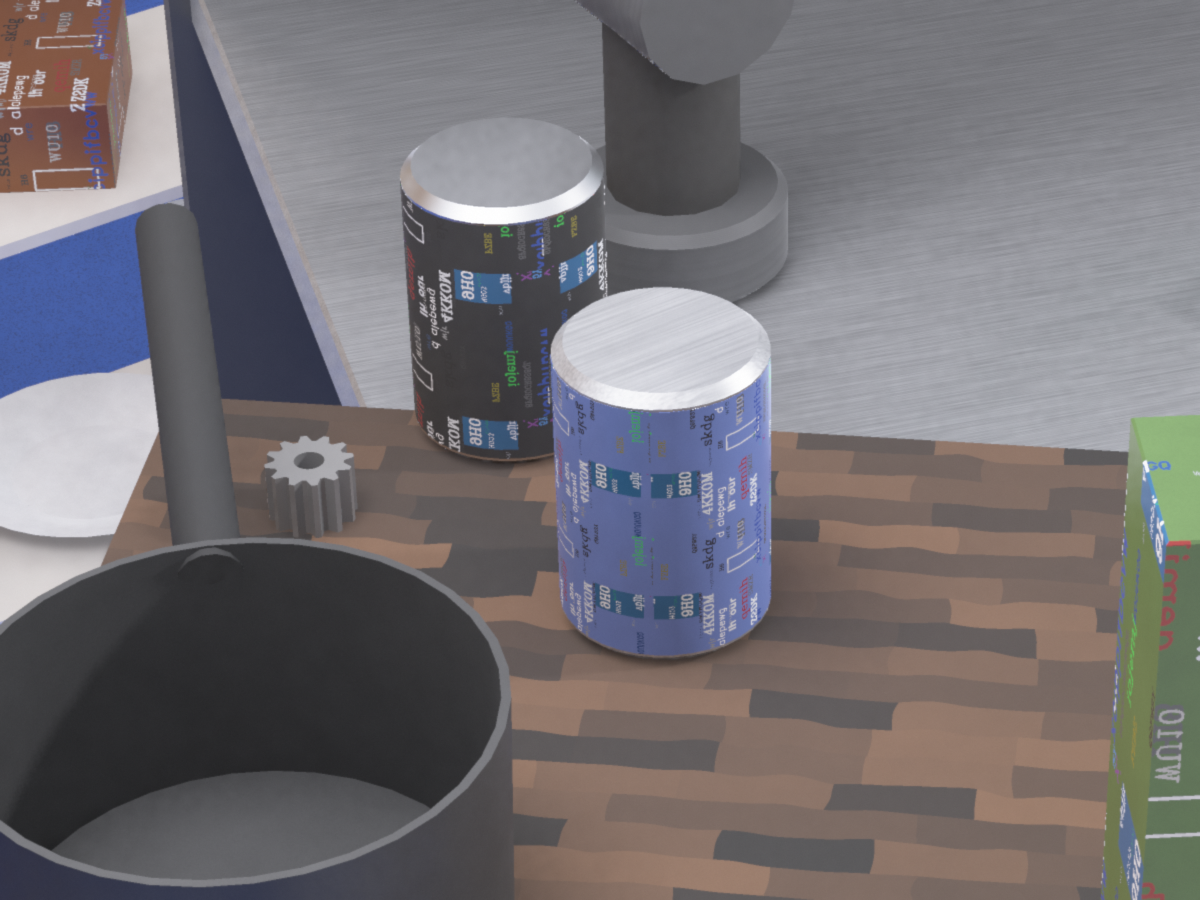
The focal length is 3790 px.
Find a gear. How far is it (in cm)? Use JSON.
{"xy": [311, 486], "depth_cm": 136.0}
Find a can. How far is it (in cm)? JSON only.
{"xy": [663, 471], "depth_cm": 125.8}
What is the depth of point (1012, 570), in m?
1.345
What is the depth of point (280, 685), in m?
1.236
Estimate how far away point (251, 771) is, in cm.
125.5
